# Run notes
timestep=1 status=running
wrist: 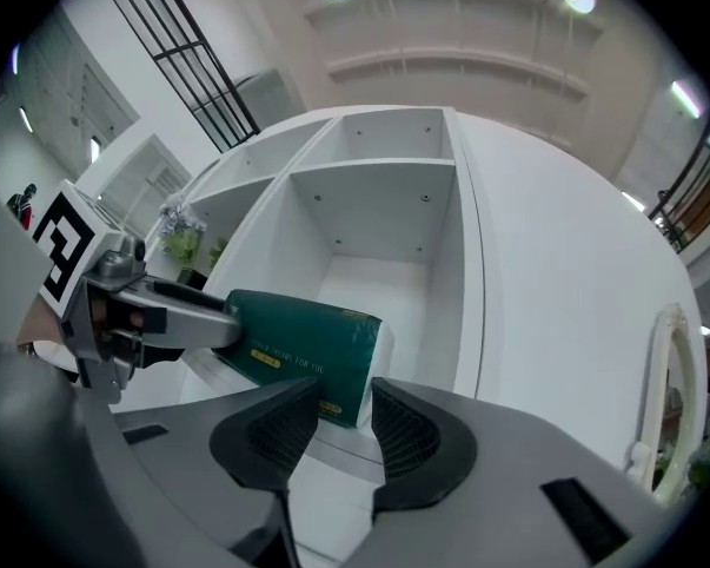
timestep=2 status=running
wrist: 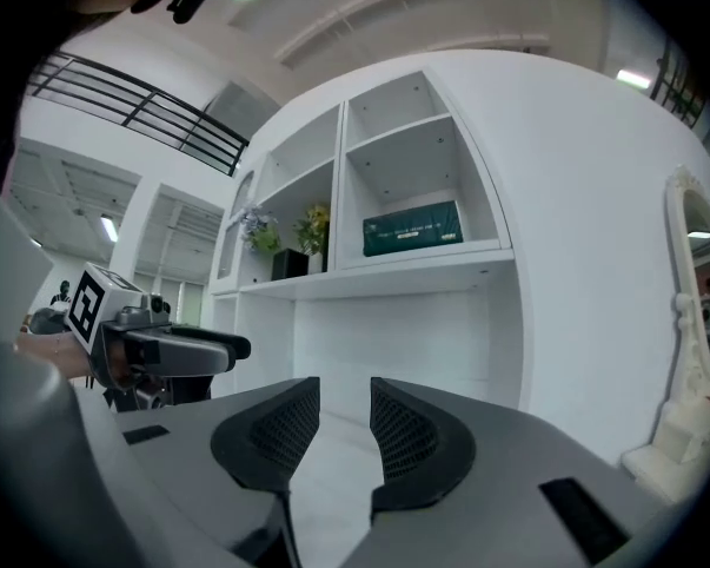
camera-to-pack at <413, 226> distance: 268mm
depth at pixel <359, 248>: 401mm
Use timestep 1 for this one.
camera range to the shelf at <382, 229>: 340mm
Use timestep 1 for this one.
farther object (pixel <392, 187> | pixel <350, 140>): Pixel <350, 140>
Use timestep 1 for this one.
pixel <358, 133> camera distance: 424mm
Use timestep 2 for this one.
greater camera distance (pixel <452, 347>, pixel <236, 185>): Pixel <236, 185>
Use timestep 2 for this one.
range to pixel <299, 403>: 83mm
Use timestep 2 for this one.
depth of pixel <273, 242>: 546mm
